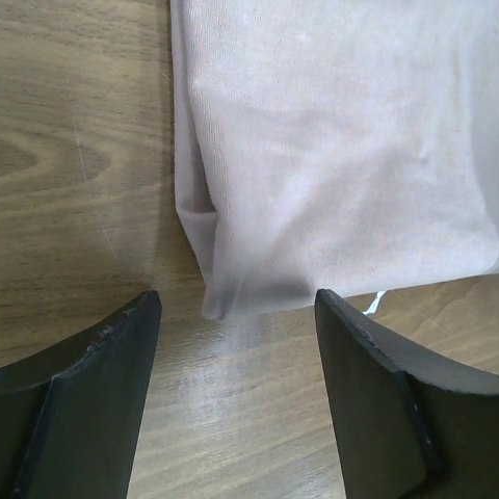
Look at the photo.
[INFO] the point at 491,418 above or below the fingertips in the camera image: below
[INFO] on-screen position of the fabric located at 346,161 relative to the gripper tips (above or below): above
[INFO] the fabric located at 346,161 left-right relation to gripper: right
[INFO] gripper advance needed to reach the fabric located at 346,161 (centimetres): 6.0
